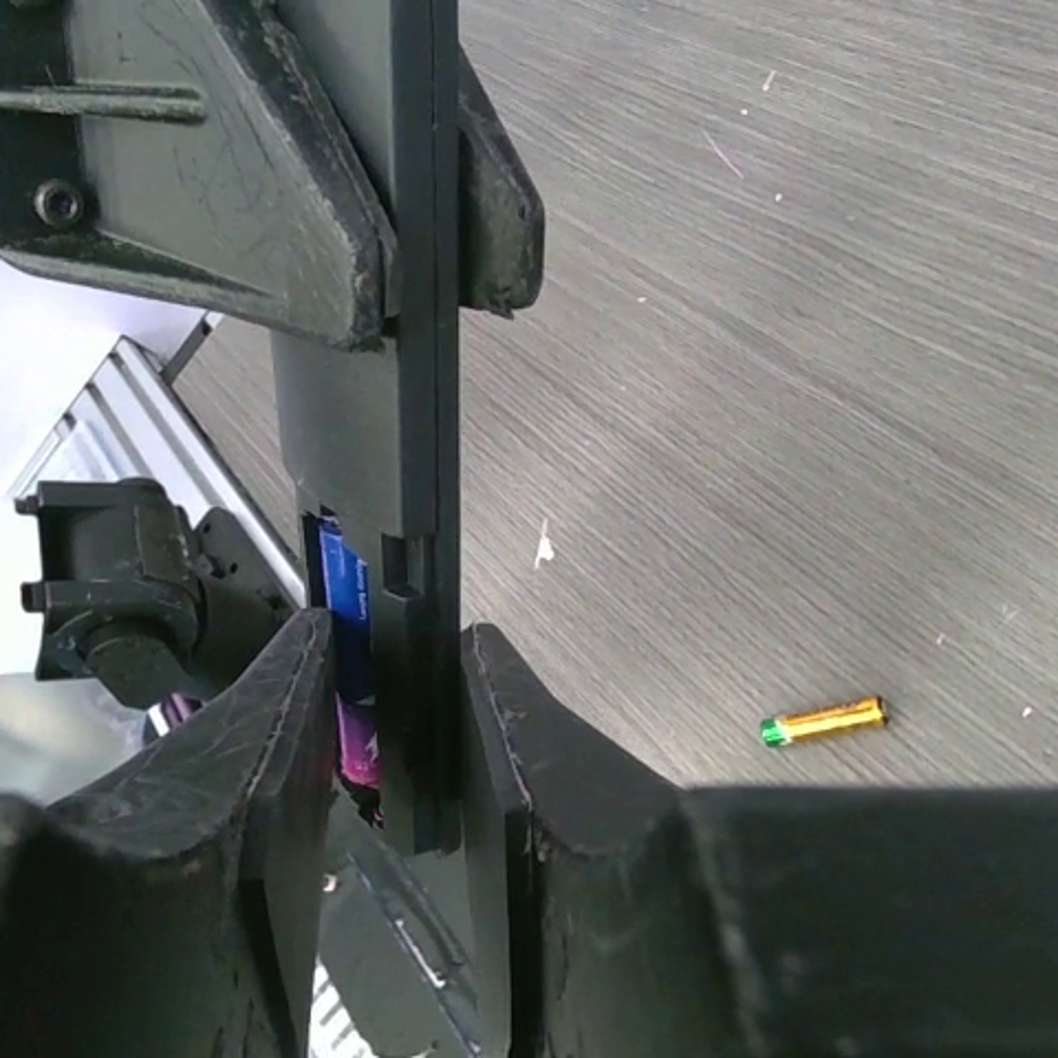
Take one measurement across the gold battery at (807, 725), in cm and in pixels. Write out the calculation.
True size ≈ 4.2 cm
Opposite edges: (762, 735), (885, 709)
Apparent size = √((885 - 762)² + (735 - 709)²) = 126 px
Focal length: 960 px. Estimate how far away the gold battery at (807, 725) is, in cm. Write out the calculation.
Depth = focal length × true size / apparent size = 960 × 4.2 / 126 = 32.0 cm
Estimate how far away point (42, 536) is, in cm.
40.1
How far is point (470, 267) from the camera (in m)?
0.113
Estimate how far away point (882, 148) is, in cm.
40.1
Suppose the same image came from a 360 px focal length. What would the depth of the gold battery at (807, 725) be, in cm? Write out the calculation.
Depth = focal length × true size / apparent size = 360 × 4.2 / 126 = 12.0 cm
